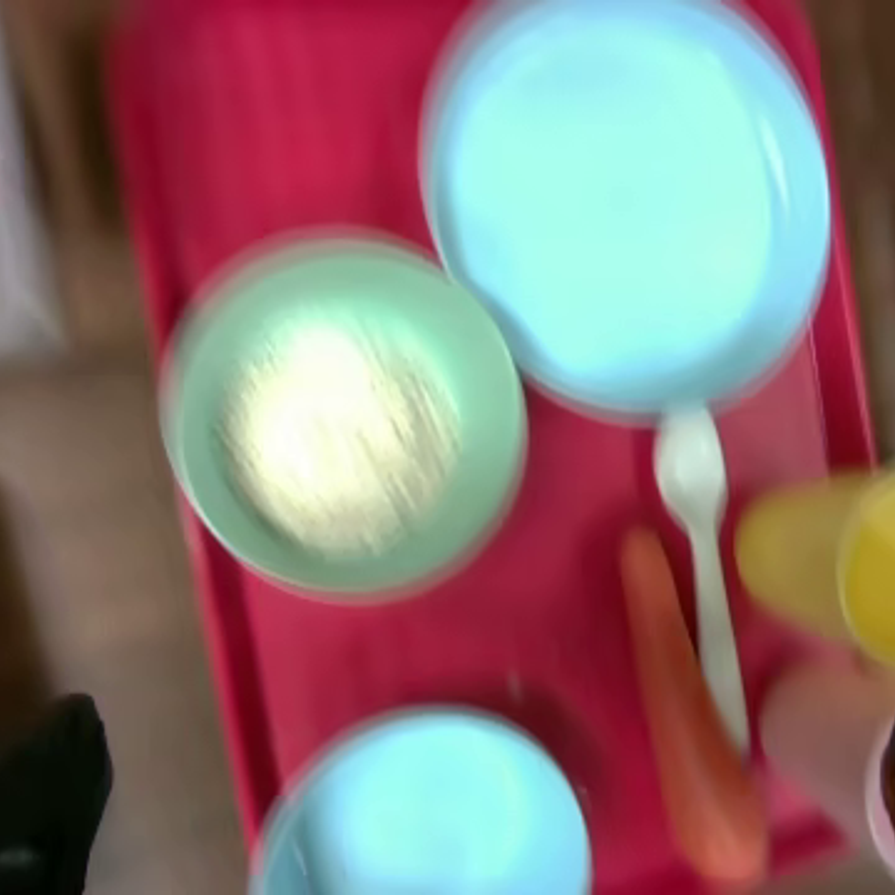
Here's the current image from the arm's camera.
What direction, left or right, puts the gripper in line with the spoon seen at 692,476?

Right

To get my fingers lined up with the carrot seen at 704,774, which way and how far do I move sideways in cm?

Right by 8.3 cm

Give the two-axis move, ignoring depth, that centers the gripper on the pale blue bowl seen at 433,809. (in cm)

Left by 2.7 cm / down by 20.0 cm

From the tips of the fingers, how far forward along the approach axis is the pale blue bowl seen at 433,809 in cm?

15.7 cm

In the gripper's frame, where vertically is the carrot seen at 704,774 compared with the gripper's line of pointing in cm?

Down by 19.2 cm

How far past the fingertips, in the pointing direction, is the spoon seen at 692,476 in cm?

24.0 cm

